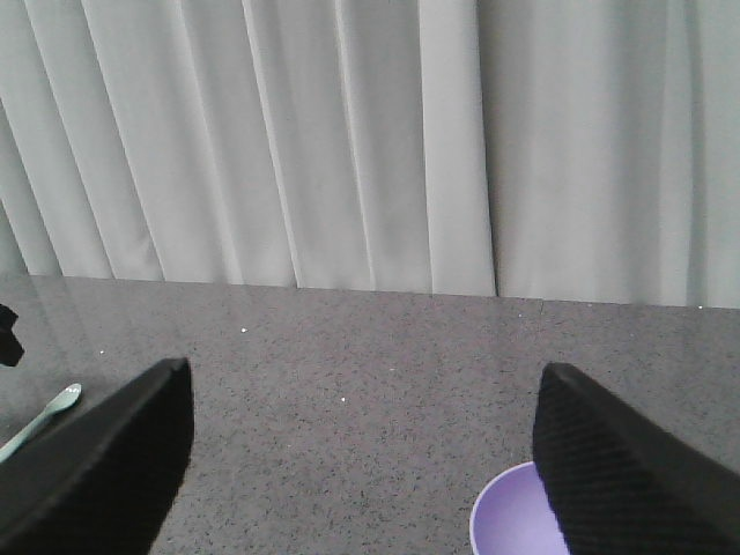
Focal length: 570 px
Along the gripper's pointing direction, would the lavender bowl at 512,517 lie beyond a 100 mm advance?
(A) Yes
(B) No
(A)
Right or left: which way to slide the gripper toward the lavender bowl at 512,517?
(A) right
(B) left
(A)
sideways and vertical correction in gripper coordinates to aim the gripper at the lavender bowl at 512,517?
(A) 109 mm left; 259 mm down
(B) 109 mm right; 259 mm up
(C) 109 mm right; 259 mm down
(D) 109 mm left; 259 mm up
(C)
